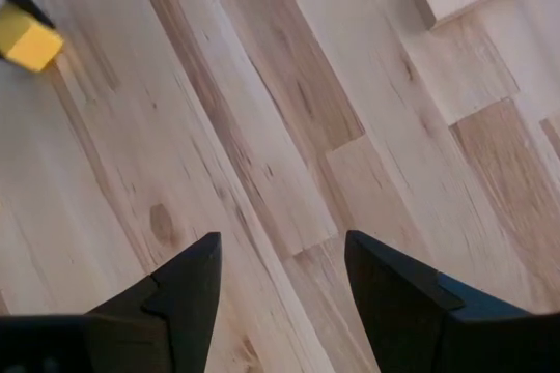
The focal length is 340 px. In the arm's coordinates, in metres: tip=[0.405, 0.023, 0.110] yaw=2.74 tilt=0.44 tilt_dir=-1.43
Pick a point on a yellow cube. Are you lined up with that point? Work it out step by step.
Yellow cube: at (24, 39)
Where the gripper would land: (312, 217)
Gap right in the image ≈ -0.181 m
Gap up in the image ≈ 0.116 m
Image right, in the arm's axes = (cos(yaw), sin(yaw)) = (cos(2.74), sin(2.74)) = (-0.920, 0.391)
Image up, in the arm's axes = (-sin(yaw), cos(yaw)) = (-0.391, -0.920)
Move = gap right × image right + gap up × image up = -0.181 × (-0.920, 0.391) + 0.116 × (-0.391, -0.920) = (0.121, -0.177) m
New position = tip + move = (0.405, 0.023) + (0.121, -0.177) = (0.526, -0.154) m
Distance to move = √(0.121² + (-0.177)²) = 0.214 m
Lined up (within 0.02 m)? 0.214 ≥ 0.02, so no
